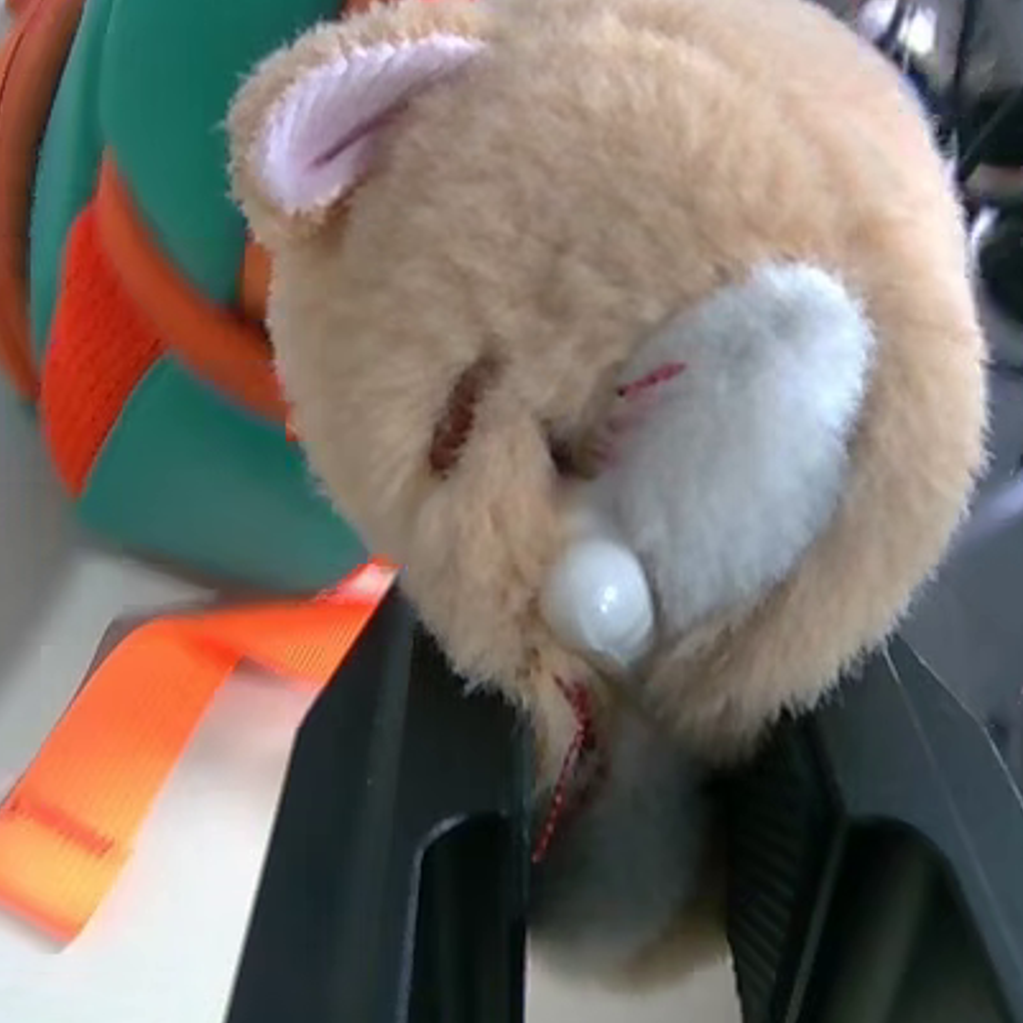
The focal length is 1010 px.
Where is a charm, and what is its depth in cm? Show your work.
Position in the image: (608, 338)
Opposite edges: (380, 556), (970, 264)
Size in pixels = √((970 - 380)² + (556 - 264)²) = 658 px
Physical size ≈ 4.3 cm
Distance from the camera = focal length × physical size / size in pixels = 1010 × 4.3 / 658 = 6.6 cm
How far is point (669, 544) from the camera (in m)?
0.06
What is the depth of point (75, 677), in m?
0.23
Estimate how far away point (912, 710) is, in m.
0.07
